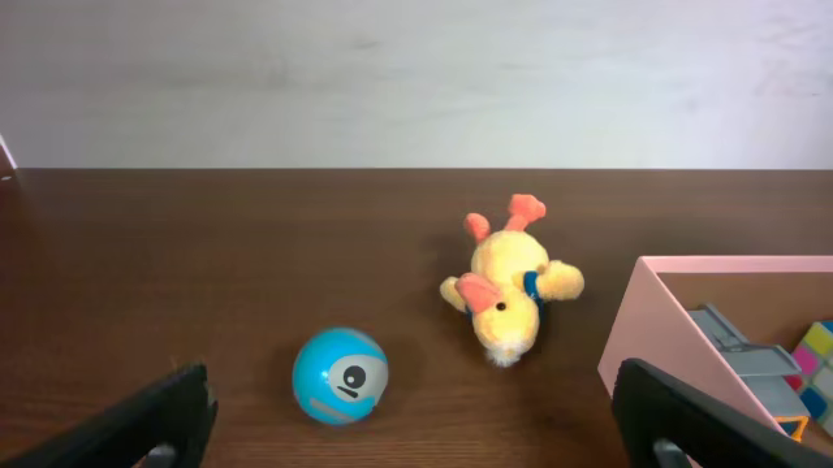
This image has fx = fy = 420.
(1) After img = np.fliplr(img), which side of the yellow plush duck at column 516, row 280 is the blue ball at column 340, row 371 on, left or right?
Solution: right
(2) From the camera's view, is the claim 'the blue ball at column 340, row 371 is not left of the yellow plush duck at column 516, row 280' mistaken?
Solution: yes
